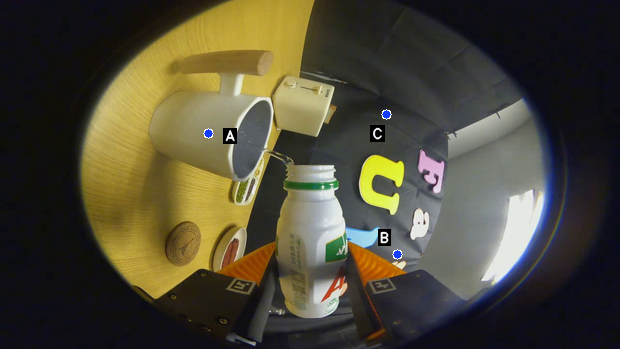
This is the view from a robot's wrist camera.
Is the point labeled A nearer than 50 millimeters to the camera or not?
No.
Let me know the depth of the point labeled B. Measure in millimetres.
Close to 785 millimeters.
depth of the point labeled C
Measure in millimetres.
The camera is 776 millimeters from the point labeled C.
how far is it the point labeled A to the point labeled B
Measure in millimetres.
About 1078 millimeters, straight-line.
